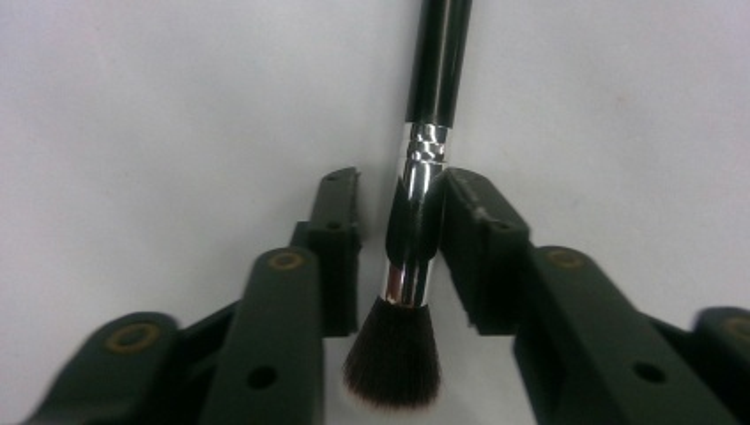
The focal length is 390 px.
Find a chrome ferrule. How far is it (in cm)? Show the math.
Position in the image: (414, 224)
Edge pixels: (401, 305), (432, 124)
Size in the image = sqrt((432 - 401)**2 + (305 - 124)**2) = 184 px
Actual size ~ 4.1 cm
Distance = focal length * actual size / size in the image = 390 * 4.1 / 184 = 8.7 cm
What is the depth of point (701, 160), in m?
0.098
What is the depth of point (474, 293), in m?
0.069
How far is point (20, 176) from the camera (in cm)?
10.2
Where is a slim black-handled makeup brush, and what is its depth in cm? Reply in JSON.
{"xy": [391, 367], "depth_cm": 8.7}
